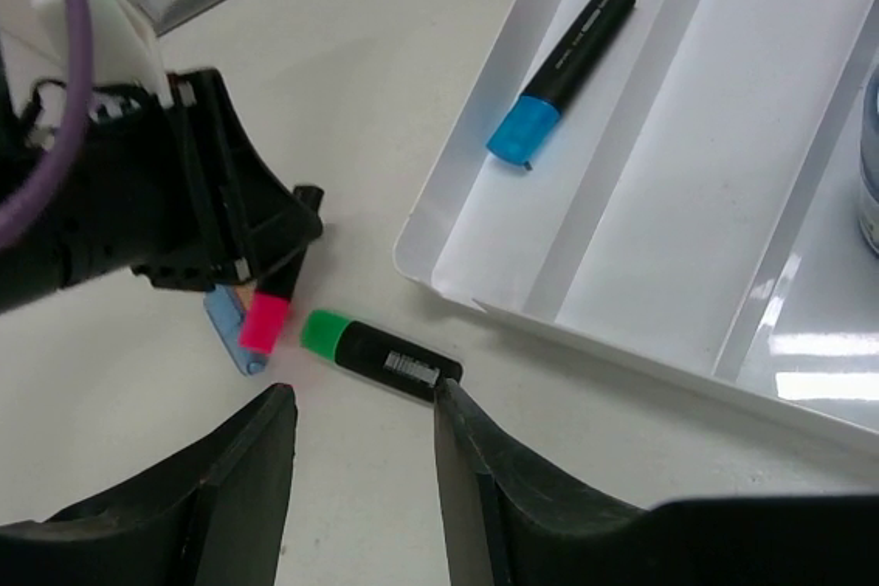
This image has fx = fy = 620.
In this image, would the pink cap near (267,313) be right or left of the tray near (681,241)?
(1) right
(2) left

(2) left

If the gripper travels 240 mm the way it's pointing, do its fingertips pass the point level with the tray near (681,241)?
(1) Yes
(2) No

(1) Yes

Is a 90 mm forward movement of the gripper going to overshoot the pink cap near (267,313) with the fingertips?
(1) No
(2) Yes

(1) No

